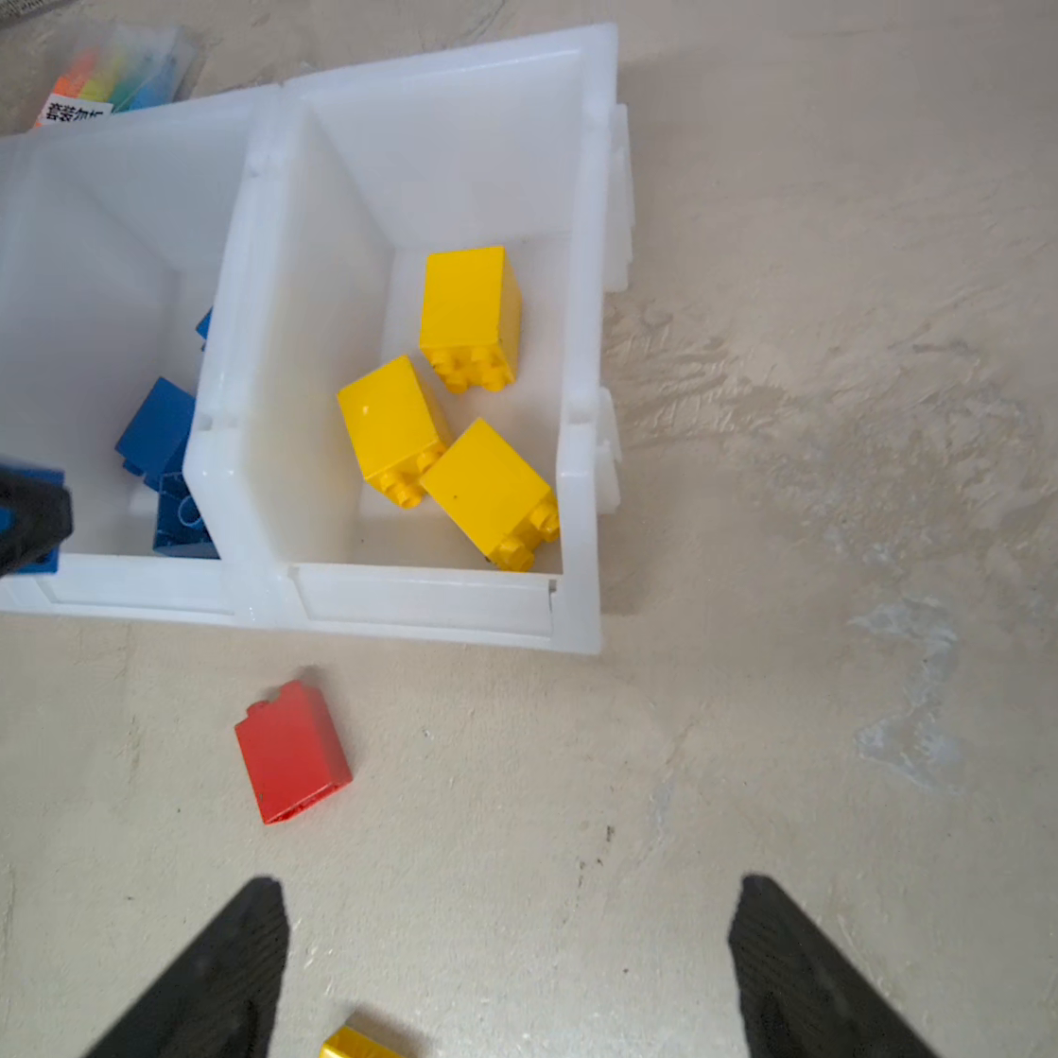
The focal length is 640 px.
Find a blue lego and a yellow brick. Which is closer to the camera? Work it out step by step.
Blue lego: at (151, 446), depth ≈ 28.7 cm
Yellow brick: at (473, 293), depth ≈ 24.3 cm
Comparison: 24.3 < 28.7
Closer: yellow brick
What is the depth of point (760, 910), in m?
0.09
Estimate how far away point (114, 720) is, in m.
0.28
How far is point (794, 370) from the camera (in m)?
0.24
